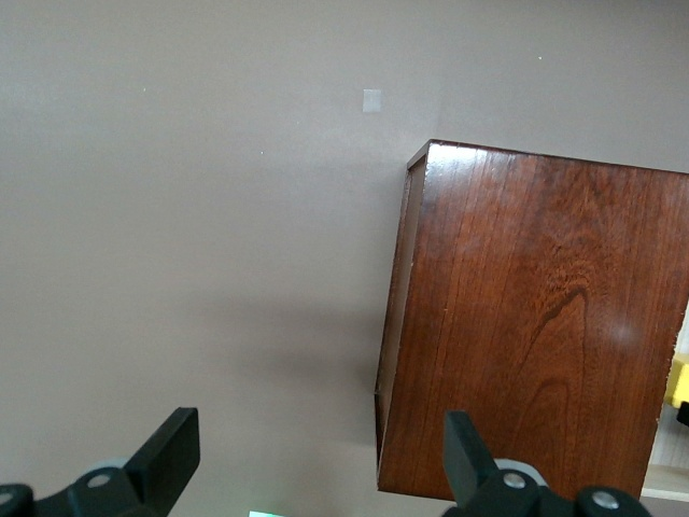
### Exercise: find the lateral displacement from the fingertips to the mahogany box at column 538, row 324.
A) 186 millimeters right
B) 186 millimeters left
A)

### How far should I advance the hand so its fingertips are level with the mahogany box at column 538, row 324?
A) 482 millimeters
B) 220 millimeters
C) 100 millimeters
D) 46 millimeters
B)

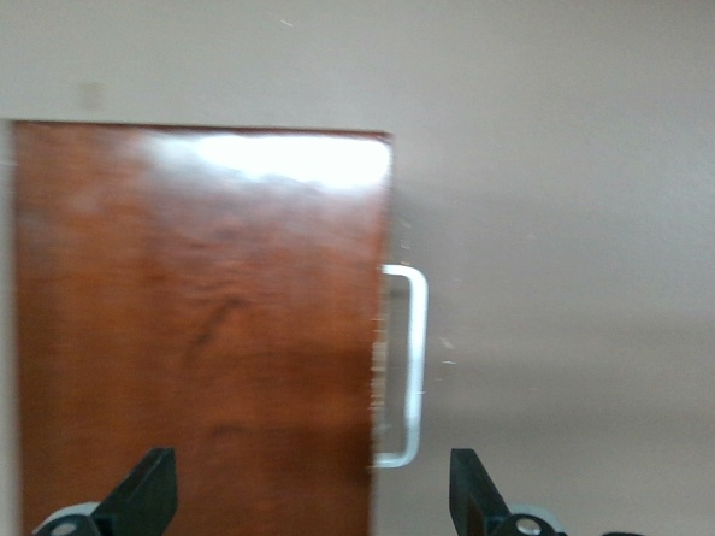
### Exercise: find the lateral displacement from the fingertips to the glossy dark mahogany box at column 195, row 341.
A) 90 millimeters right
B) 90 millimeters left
B)

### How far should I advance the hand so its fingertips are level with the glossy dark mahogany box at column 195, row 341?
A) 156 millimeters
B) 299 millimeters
A)

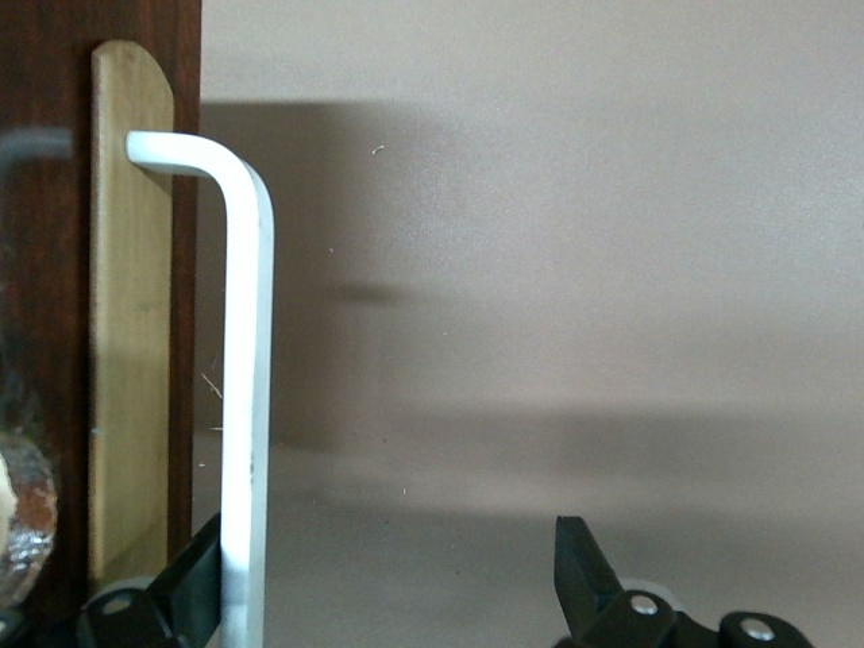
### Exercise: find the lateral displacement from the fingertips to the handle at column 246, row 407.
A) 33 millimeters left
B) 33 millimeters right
A)

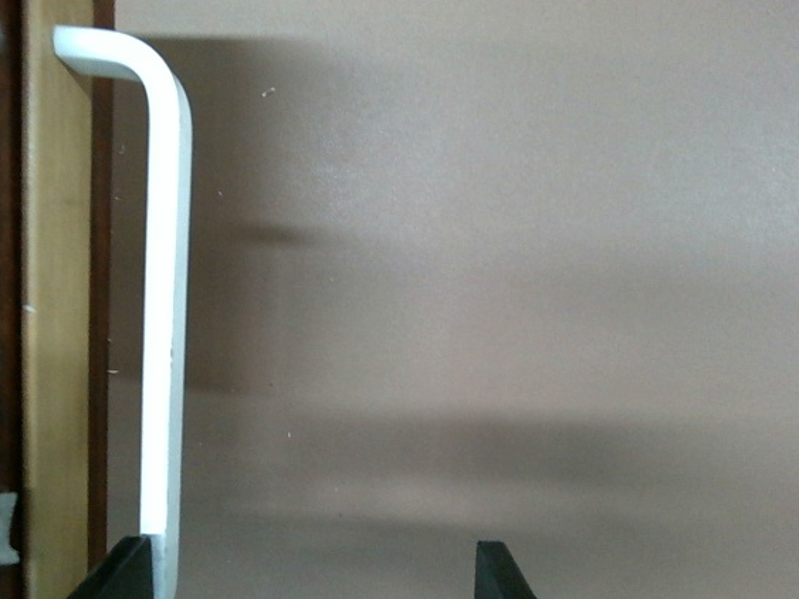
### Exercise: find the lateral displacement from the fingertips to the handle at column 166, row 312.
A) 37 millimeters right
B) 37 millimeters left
B)

